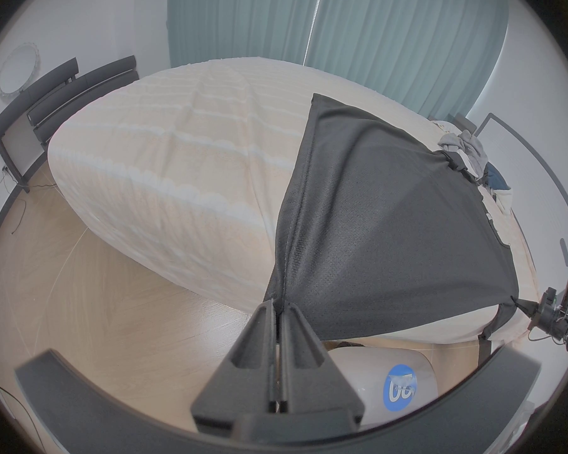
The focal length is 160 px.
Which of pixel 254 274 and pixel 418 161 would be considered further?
pixel 418 161

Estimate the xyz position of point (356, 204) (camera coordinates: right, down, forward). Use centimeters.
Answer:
(7.7, -2.4, 16.7)

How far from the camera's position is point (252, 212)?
13.4 centimetres

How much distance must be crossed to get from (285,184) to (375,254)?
10.8 centimetres

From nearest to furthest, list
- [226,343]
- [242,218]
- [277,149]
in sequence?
1. [242,218]
2. [277,149]
3. [226,343]

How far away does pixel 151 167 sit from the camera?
0.441 ft

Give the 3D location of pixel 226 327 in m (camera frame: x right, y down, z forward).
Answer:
(-0.166, 0.299, 0.423)

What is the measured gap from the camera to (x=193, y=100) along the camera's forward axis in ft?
0.723

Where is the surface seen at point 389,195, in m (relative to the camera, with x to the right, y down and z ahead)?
(0.134, -0.039, 0.185)

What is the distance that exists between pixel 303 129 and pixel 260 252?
0.195 meters

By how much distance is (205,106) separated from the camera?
0.217 metres

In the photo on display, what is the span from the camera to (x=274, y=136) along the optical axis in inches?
7.63

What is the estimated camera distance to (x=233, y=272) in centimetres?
15.3

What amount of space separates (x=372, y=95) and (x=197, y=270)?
1.050 meters

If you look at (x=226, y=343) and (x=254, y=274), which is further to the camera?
(x=226, y=343)

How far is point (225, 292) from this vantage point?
219 millimetres

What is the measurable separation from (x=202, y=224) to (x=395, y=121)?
62.4 centimetres

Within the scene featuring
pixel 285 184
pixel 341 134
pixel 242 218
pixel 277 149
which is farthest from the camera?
pixel 341 134

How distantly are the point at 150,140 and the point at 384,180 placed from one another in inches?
12.15

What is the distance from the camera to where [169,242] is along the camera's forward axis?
0.499ft

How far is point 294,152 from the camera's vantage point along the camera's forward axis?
18.3 centimetres

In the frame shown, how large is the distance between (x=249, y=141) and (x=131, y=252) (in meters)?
0.342
